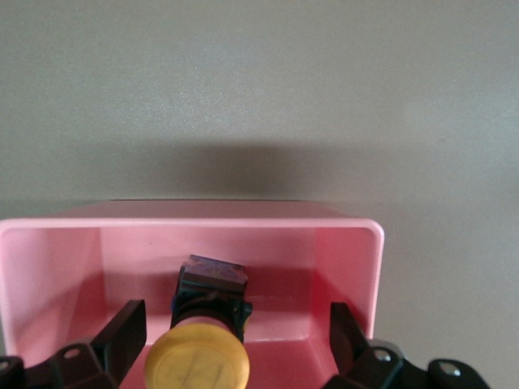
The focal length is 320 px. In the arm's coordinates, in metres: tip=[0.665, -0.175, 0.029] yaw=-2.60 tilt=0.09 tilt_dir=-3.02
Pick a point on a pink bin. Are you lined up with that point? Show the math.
Pink bin: pixel (73, 265)
Spot straight below the gripper: (240, 309)
Error right in the image ≈ -0.081 m
Error up in the image ≈ 0.028 m
Image right, in the arm's axes = (cos(yaw), sin(yaw)) = (cos(-2.60), sin(-2.60)) = (-0.857, -0.516)
Image up, in the arm's axes = (-sin(yaw), cos(yaw)) = (0.516, -0.857)
Move = error right · image right + error up · image up = -0.081 · (-0.857, -0.516) + 0.028 · (0.516, -0.857) = (0.084, 0.018) m
New position = tip + move = (0.665, -0.175) + (0.084, 0.018) = (0.749, -0.157) m
Distance to move = √(0.084² + 0.018²) = 0.086 m
Lined up (within 0.02 m)? 0.086 ≥ 0.02, so no
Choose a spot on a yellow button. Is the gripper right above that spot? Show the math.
Yellow button: pixel (199, 356)
Spot straight below the gripper: (240, 309)
Error right in the image ≈ -0.016 m
Error up in the image ≈ 0.010 m (measured in the arm's xy plane; from this camera angle, the point appears below the landing spot)
Image right, in the arm's axes = (cos(yaw), sin(yaw)) = (cos(-2.60), sin(-2.60)) = (-0.857, -0.516)
Image up, in the arm's axes = (-sin(yaw), cos(yaw)) = (0.516, -0.857)
Move = error right · image right + error up · image up = -0.016 · (-0.857, -0.516) + 0.010 · (0.516, -0.857) = (0.019, 0.000) m
New position = tip + move = (0.665, -0.175) + (0.019, 0.000) = (0.684, -0.175) m
Distance to move = √(0.019² + 0.000²) = 0.019 m
Lined up (within 0.02 m)? 0.019 < 0.02, so yes
